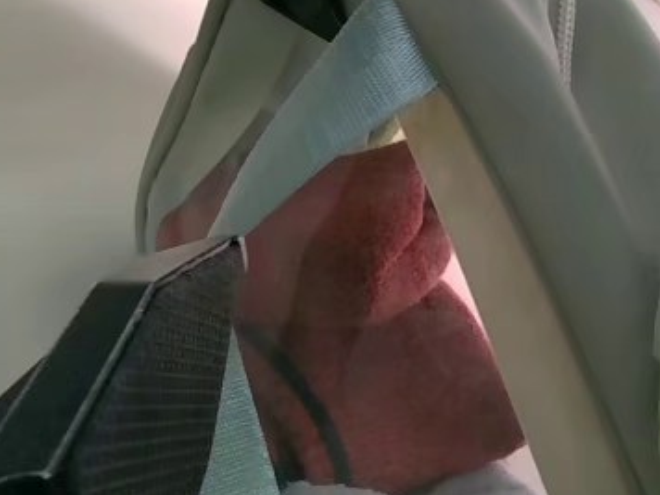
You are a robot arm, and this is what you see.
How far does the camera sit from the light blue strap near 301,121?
12.9 cm

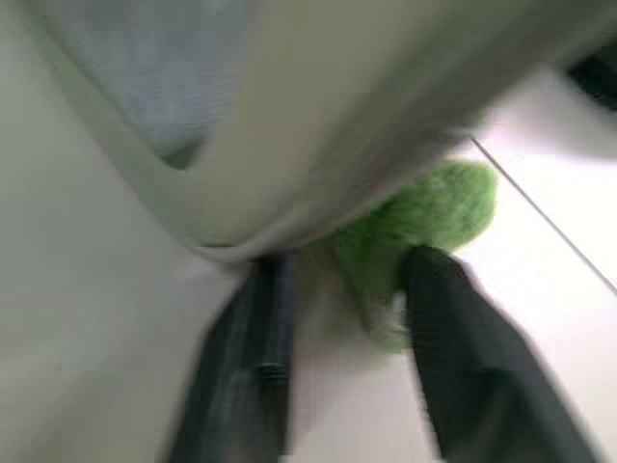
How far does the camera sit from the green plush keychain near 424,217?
8.7 cm

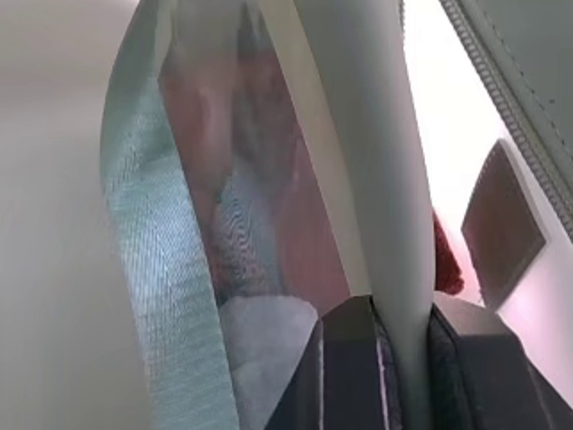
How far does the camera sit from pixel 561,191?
11.0 cm

